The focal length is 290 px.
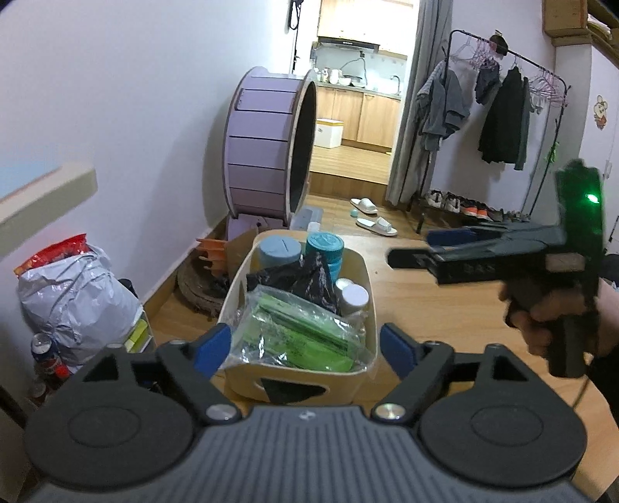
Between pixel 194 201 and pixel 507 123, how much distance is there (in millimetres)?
1901

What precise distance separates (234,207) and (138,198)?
1.776 feet

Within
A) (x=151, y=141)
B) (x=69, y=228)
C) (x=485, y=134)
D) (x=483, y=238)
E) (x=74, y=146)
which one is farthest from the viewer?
(x=485, y=134)

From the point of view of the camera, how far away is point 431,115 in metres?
1.53

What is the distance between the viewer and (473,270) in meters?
0.17

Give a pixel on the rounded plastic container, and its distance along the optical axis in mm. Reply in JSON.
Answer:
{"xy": [359, 271], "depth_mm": 353}

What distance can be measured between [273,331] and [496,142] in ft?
6.74

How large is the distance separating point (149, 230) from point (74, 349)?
0.54m

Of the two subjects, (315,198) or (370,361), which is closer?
(370,361)

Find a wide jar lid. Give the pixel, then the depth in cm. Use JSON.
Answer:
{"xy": [279, 248], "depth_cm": 33.1}

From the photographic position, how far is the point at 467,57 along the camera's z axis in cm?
139.9

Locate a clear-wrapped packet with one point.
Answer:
[300,334]

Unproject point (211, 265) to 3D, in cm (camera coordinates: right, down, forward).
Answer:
(-40.3, 2.2, 118.0)

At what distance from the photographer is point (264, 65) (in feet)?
5.12

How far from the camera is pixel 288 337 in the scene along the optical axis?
23.0 centimetres

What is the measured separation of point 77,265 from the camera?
1.528 feet

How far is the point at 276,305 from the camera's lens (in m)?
0.24

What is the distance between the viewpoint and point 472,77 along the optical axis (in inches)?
60.67

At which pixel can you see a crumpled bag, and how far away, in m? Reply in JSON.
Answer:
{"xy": [298, 276], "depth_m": 0.288}

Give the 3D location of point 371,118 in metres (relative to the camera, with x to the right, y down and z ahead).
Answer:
(0.809, -1.749, 3.203)

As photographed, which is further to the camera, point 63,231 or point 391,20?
point 391,20
